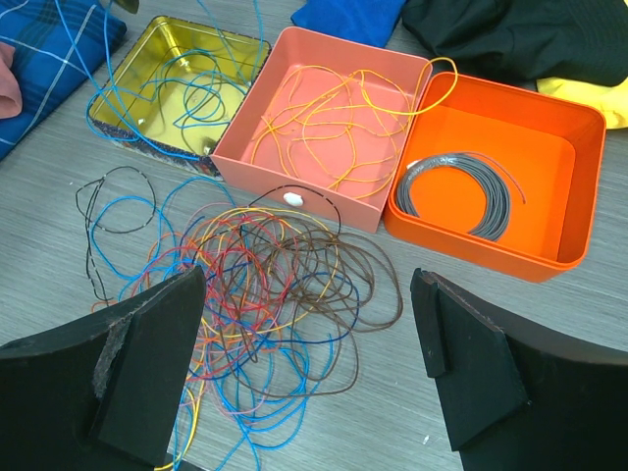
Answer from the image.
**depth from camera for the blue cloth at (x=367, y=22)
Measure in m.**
0.496

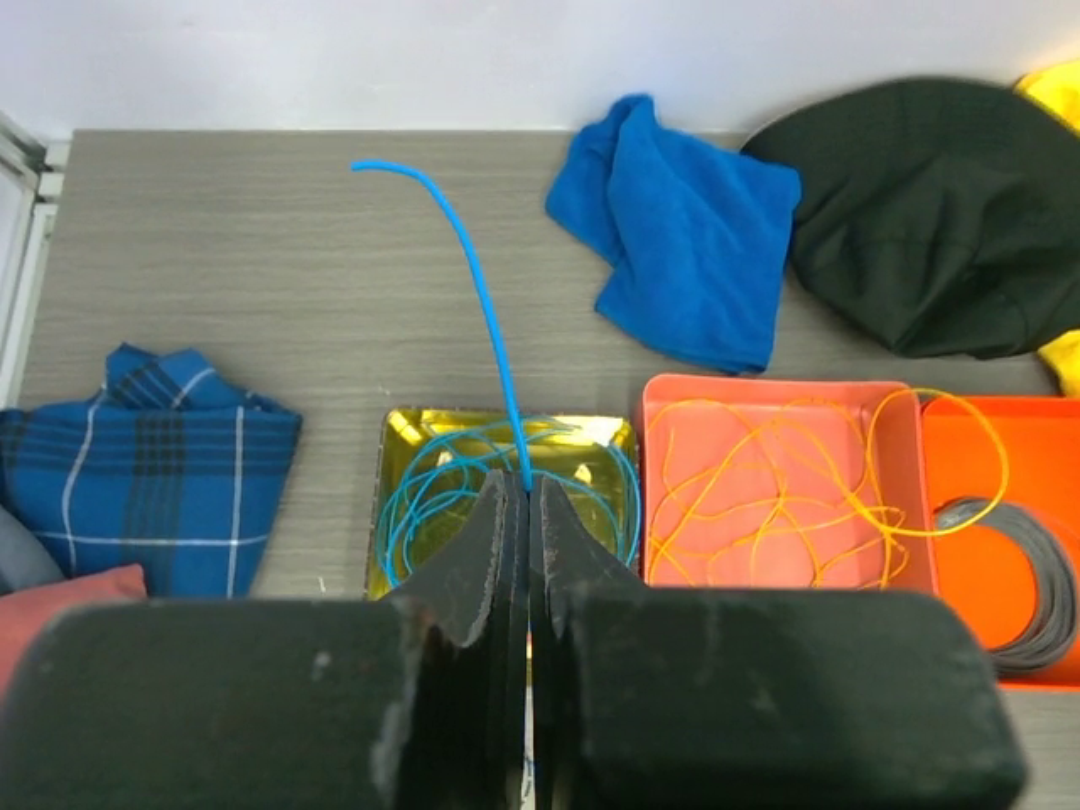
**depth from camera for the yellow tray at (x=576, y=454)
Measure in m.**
0.480

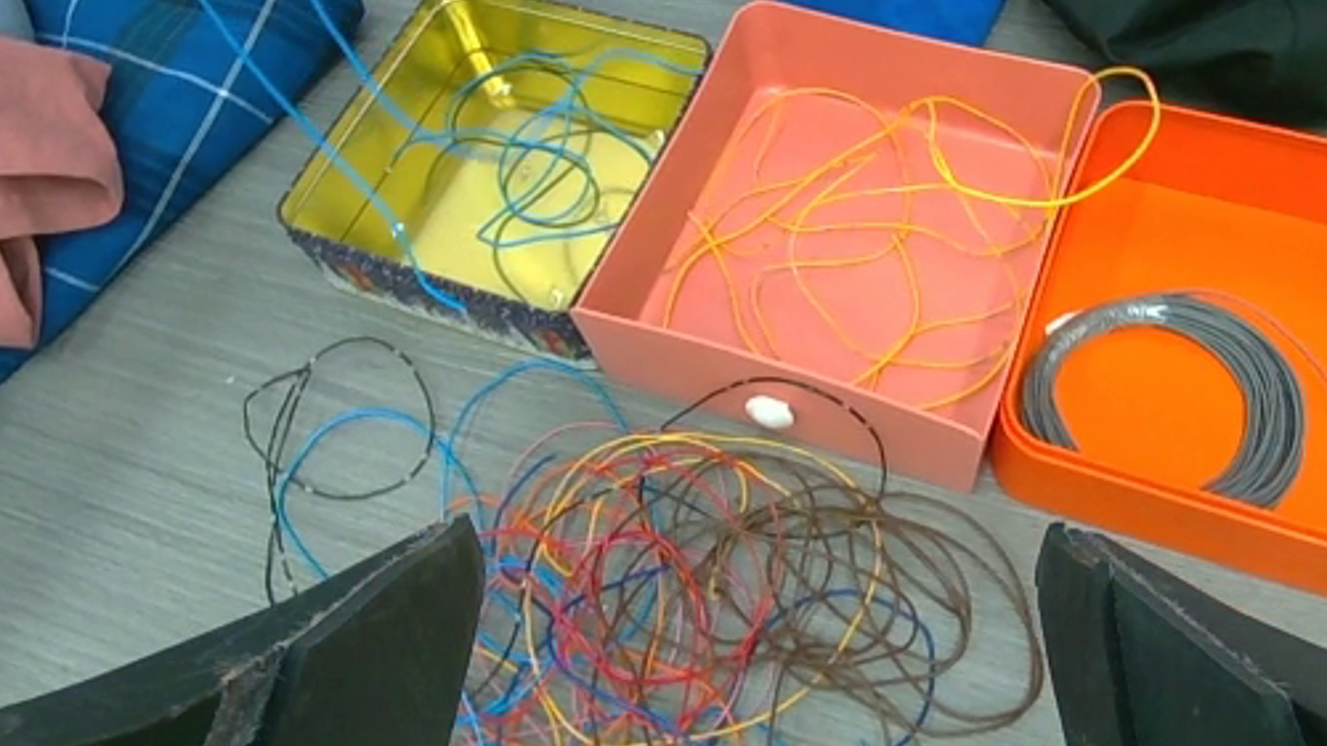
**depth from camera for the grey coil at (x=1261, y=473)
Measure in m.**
0.441

